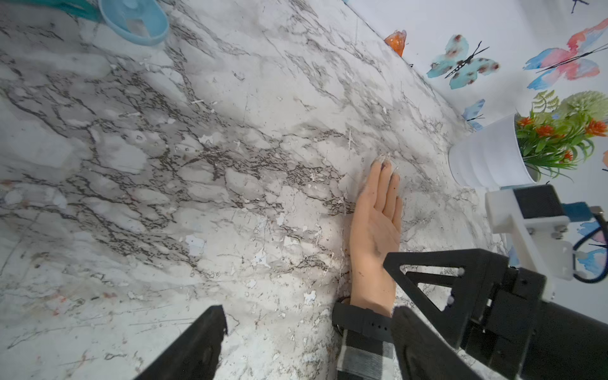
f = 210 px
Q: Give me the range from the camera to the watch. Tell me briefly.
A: Relative to the camera, the watch sits at a depth of 21.9 cm.
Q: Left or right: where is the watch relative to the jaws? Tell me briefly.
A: In the photo, the watch is found to the right of the gripper.
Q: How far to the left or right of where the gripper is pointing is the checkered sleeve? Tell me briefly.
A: Taken left-right from the claw, the checkered sleeve is located 5.9 cm right.
